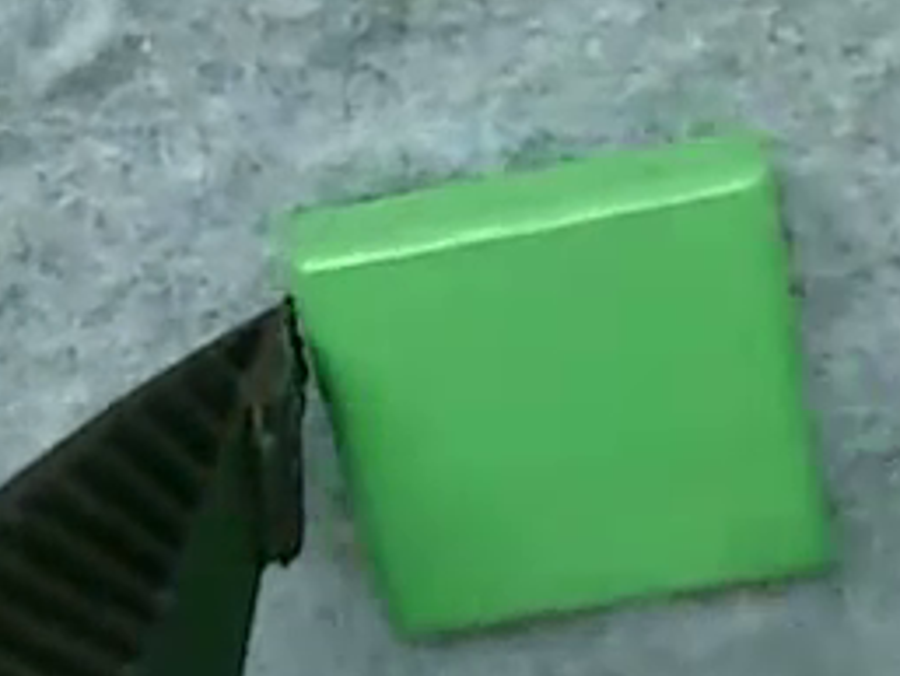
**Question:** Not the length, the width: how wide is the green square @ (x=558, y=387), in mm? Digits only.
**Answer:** 34

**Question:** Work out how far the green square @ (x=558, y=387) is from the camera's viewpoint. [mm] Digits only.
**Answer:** 115

